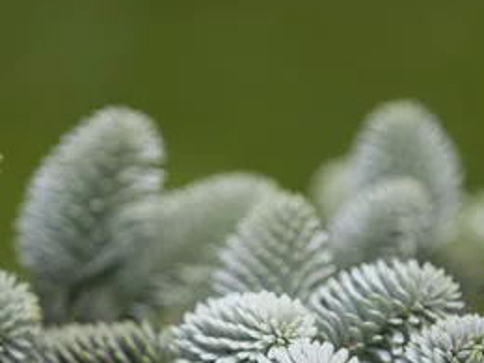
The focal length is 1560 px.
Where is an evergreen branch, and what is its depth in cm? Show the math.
Position in the image: (276, 250)
Endpoints: (215, 285), (319, 226)
Span in pixels = sqrt((319 - 215)**2 + (285 - 226)**2) = 120 px
Actual span ~ 3.1 cm
Depth = focal length * actual span / span in pixels = 1560 * 3.1 / 120 = 40.3 cm
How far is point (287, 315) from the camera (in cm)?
36.4
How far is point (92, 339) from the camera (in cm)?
38.5
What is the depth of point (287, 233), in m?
0.402
